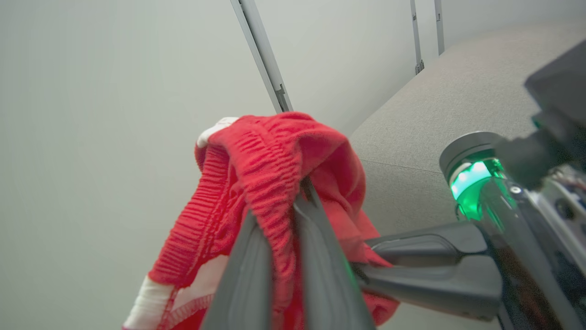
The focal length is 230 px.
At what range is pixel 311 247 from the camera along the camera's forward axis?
0.06 meters

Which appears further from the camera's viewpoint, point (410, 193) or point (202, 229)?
point (410, 193)

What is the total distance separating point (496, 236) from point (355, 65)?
3.367ft

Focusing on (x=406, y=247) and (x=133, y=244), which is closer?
(x=406, y=247)

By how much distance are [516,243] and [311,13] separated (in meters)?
0.89

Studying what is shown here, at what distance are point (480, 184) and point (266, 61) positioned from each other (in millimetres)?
694

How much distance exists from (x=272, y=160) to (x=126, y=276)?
64.8 cm

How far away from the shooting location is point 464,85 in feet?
1.82

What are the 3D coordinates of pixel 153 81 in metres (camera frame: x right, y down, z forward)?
(-0.323, -0.174, 0.508)

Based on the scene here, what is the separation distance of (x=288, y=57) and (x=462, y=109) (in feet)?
1.73

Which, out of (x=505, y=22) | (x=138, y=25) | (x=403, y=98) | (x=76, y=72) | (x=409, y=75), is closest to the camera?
(x=76, y=72)

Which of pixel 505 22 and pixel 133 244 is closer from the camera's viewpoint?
pixel 133 244

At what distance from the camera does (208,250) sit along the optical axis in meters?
0.11

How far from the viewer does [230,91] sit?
63.7 cm

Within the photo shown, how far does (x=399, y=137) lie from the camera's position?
0.50m

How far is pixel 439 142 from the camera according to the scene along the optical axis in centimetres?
43.0

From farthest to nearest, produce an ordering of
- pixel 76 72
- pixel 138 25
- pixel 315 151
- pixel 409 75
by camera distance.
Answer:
pixel 409 75
pixel 138 25
pixel 76 72
pixel 315 151

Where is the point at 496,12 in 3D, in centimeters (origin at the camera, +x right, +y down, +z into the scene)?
(97.3, -69.4, 101.5)

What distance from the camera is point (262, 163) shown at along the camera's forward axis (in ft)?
0.27

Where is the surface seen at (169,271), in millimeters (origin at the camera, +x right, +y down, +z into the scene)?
(-59, 55, 104)

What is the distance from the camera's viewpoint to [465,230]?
0.10 metres

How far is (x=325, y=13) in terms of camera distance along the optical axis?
2.736ft

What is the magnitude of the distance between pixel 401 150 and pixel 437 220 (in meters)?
0.15
